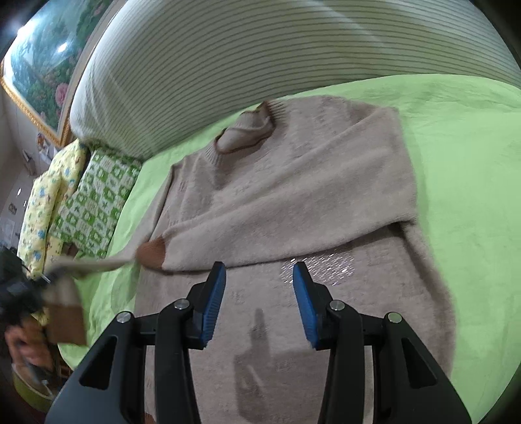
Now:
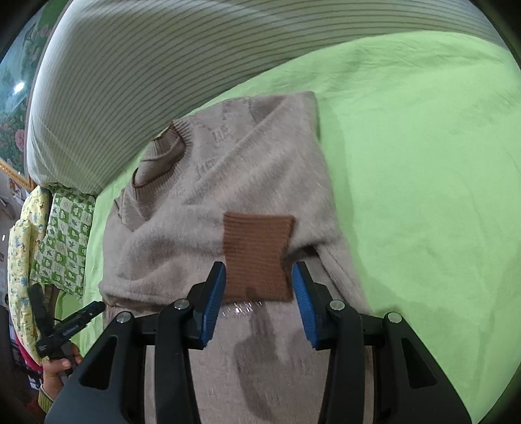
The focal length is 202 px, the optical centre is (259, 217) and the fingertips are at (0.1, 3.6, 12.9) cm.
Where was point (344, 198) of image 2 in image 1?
[421, 195]
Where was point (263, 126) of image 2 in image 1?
[360, 126]
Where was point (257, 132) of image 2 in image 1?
[355, 130]
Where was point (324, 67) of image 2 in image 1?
[406, 90]
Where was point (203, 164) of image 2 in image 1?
[300, 145]
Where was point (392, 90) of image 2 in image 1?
[453, 122]
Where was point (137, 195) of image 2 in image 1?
[218, 161]
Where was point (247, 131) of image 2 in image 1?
[346, 127]
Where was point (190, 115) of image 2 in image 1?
[286, 100]
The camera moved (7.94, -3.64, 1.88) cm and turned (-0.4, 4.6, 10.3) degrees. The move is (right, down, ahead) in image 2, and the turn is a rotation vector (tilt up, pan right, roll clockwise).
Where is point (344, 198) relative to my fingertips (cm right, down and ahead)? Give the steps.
Same point in image 1: (421, 195)
Lens distortion: too large to triangulate
Estimated depth ≈ 14.7 cm
Right of the camera ≈ 6.6 cm
Down from the camera ≈ -1.5 cm
Offset = (right, down, depth) - fingertips = (6.6, -1.5, 14.7) - (0.1, 3.6, 12.9) = (6.5, -5.1, 1.8) cm
Between the fingers? no
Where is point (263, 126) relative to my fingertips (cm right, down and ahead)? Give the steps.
Same point in image 1: (360, 126)
Lens distortion: too large to triangulate
Estimated depth ≈ 18.7 cm
Right of the camera ≈ 0.4 cm
Down from the camera ≈ -9.2 cm
Offset = (right, down, depth) - fingertips = (0.4, -9.2, 18.7) - (0.1, 3.6, 12.9) = (0.3, -12.8, 5.8) cm
Between the fingers? no
